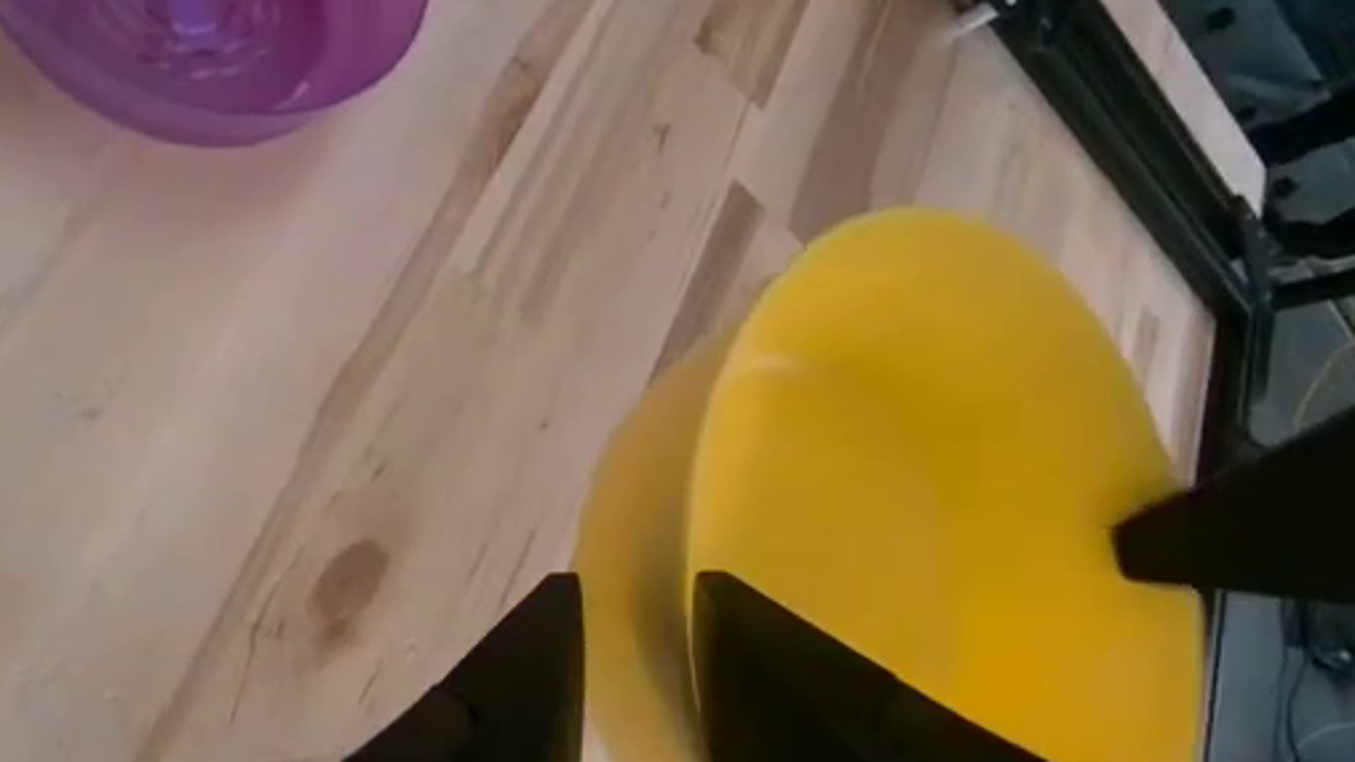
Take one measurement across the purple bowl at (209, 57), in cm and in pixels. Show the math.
Actual size ≈ 9.3 cm
Edge pixels: (33, 60), (399, 60)
Apparent size = 399 - 33 = 366 px
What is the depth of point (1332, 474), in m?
0.14
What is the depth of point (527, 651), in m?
0.08
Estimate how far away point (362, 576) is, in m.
0.26
